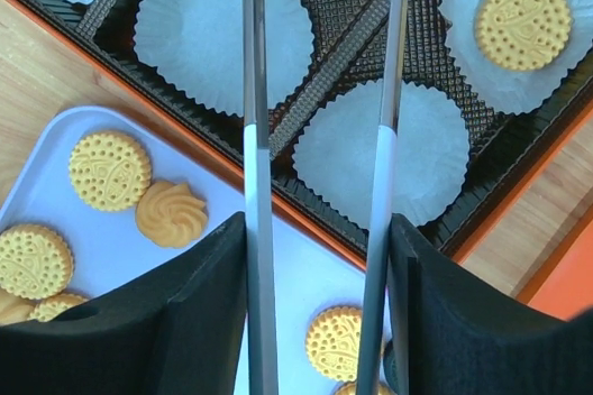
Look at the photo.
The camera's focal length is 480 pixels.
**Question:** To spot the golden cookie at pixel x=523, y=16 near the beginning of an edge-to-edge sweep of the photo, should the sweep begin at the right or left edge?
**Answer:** Right

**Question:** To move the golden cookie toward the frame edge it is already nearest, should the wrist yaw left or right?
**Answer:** Left

